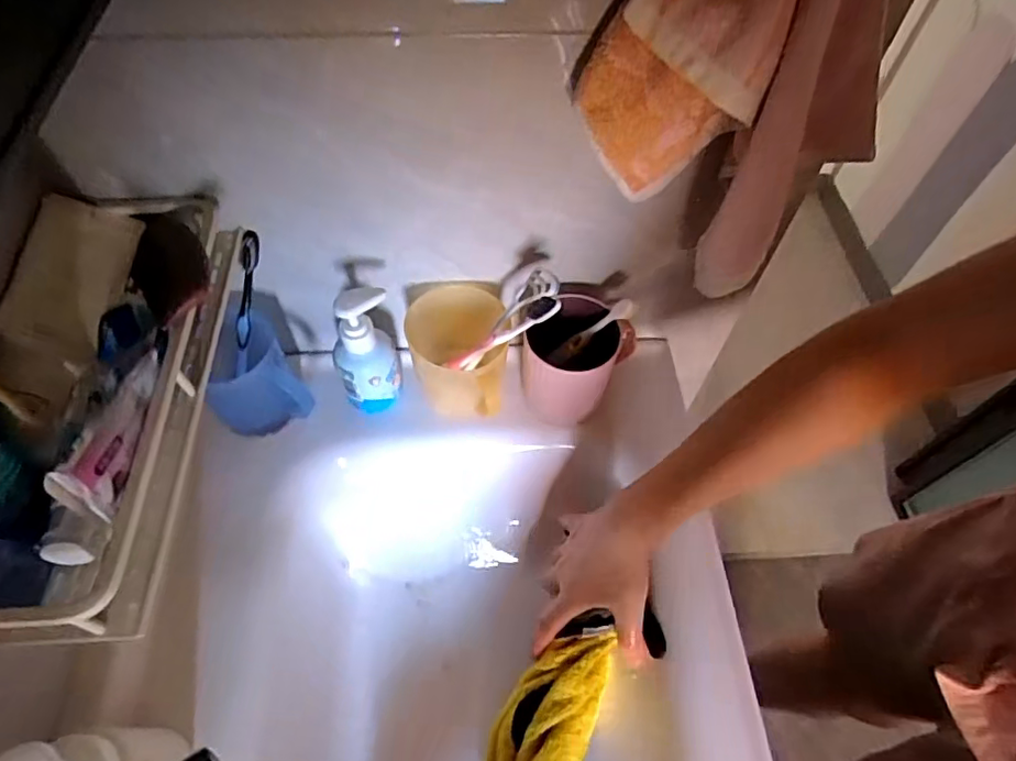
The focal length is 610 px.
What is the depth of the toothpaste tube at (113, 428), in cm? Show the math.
Edges: (152, 347), (93, 517)
True span ≈ 9.8 cm
Span in pixels = sqrt((152 - 93)^2 + (517 - 347)^2) = 180 px
Distance = focal length * true span / span in pixels = 610 * 9.8 / 180 = 33.2 cm
